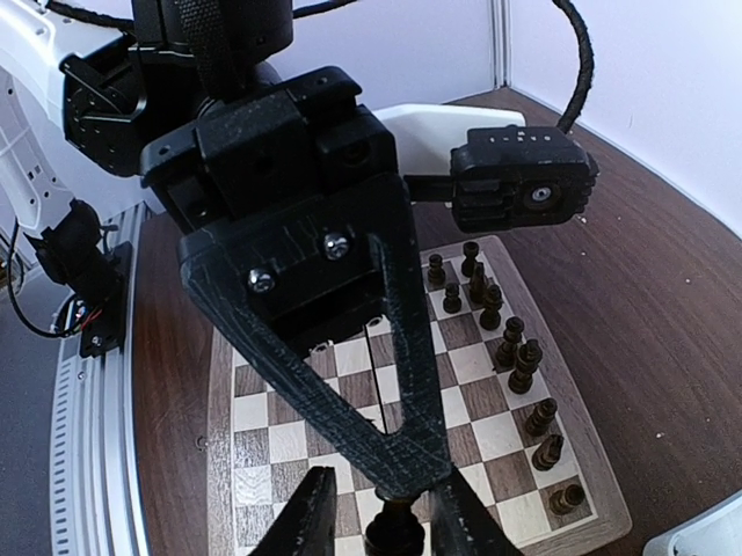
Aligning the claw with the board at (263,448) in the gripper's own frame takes 8.6 cm left and 13.9 cm down.
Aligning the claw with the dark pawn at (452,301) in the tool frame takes 5.9 cm right and 6.0 cm down.
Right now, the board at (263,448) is 20.8 cm from the gripper tips.
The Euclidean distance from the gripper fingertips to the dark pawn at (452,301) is 23.3 cm.
